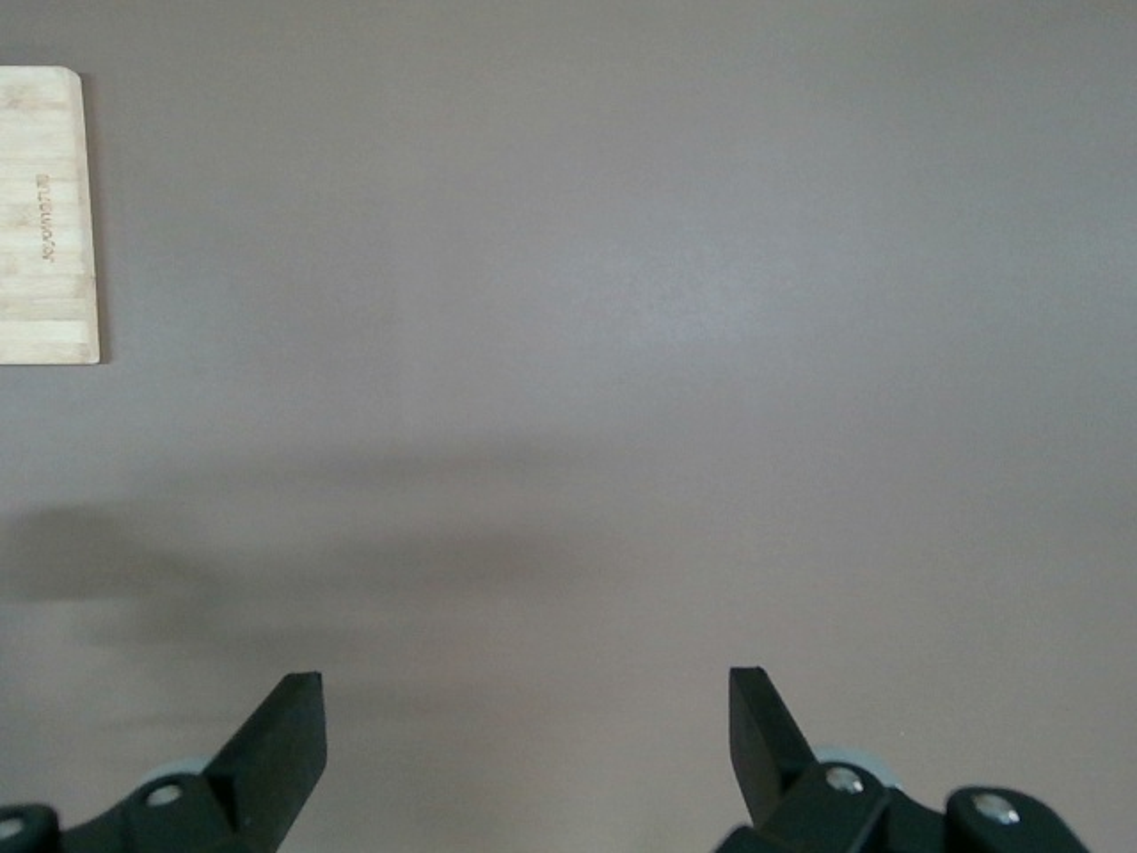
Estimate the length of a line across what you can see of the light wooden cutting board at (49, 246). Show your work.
Physical size ≈ 23.8 cm
Opposite edges: (49, 68), (49, 363)
Size in pixels = 363 − 68 = 295 px
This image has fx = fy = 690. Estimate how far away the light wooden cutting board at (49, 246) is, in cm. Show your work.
Distance from the camera = focal length × physical size ÷ size in pixels = 690 × 23.8 ÷ 295 = 55.7 cm
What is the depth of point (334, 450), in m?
0.595
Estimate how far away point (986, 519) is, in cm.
59.9
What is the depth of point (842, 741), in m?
0.619
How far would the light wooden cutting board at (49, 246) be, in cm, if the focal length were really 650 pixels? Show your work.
Distance from the camera = focal length × physical size ÷ size in pixels = 650 × 23.8 ÷ 295 = 52.4 cm
